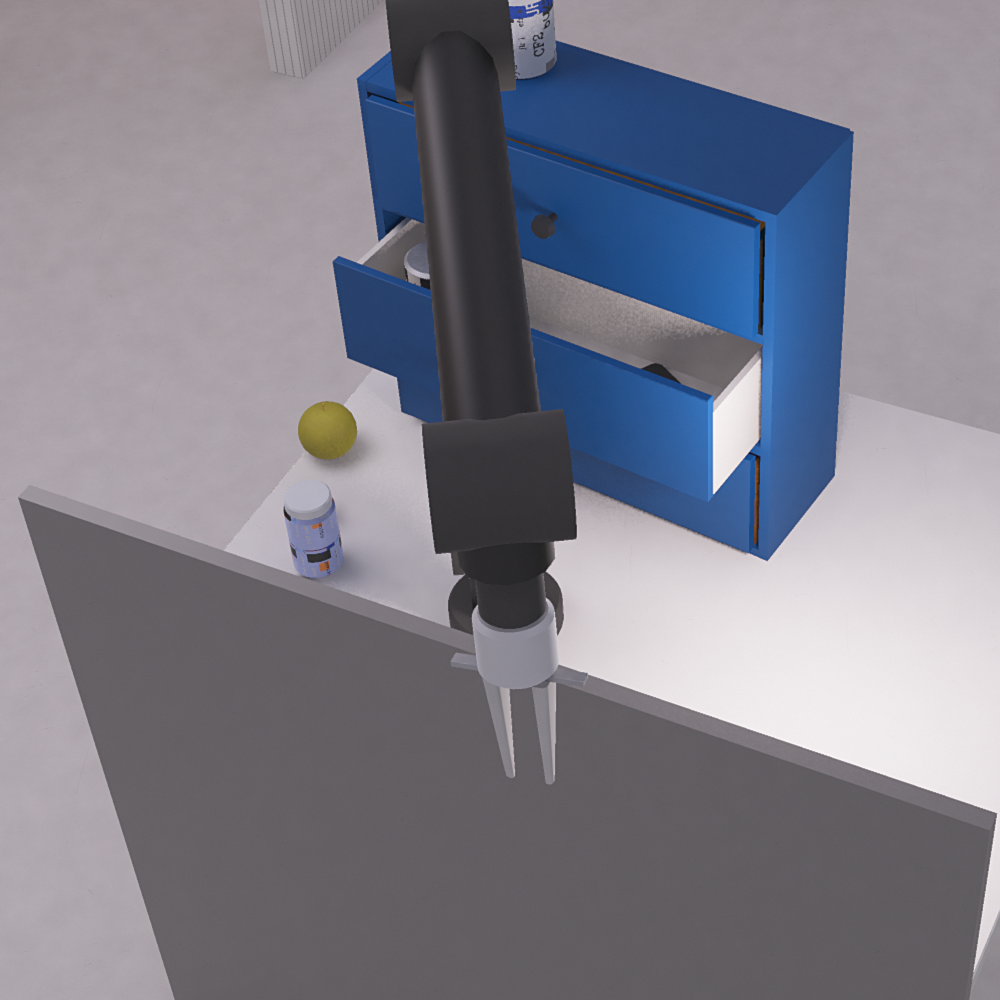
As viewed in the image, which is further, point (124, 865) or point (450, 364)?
point (124, 865)

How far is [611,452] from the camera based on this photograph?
7.747 feet

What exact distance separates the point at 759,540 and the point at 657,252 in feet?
1.312

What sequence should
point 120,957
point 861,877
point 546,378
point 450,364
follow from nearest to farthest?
1. point 450,364
2. point 861,877
3. point 546,378
4. point 120,957

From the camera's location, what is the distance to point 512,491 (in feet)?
5.198

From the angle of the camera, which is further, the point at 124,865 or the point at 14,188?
the point at 14,188

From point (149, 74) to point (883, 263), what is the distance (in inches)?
63.96

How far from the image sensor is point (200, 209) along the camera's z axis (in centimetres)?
411.7

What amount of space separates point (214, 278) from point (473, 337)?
2.359 m

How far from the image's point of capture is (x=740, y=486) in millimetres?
2420

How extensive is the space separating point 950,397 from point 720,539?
1.212m

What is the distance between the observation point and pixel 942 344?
3.682 metres

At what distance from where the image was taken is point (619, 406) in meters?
2.305

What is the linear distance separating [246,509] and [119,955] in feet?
2.836

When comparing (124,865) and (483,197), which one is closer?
(483,197)

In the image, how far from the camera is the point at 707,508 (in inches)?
97.54

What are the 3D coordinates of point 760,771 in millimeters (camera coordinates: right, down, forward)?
(231, 240, 1891)

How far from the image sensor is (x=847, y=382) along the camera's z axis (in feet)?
11.901

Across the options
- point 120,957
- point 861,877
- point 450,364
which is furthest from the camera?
point 120,957

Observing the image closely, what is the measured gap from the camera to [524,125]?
2.294 m

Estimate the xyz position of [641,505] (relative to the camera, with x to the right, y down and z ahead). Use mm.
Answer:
(169, 7, 2544)

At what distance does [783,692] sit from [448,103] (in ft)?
2.747

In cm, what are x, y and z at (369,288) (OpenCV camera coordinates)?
(-14.8, -24.0, 242.8)
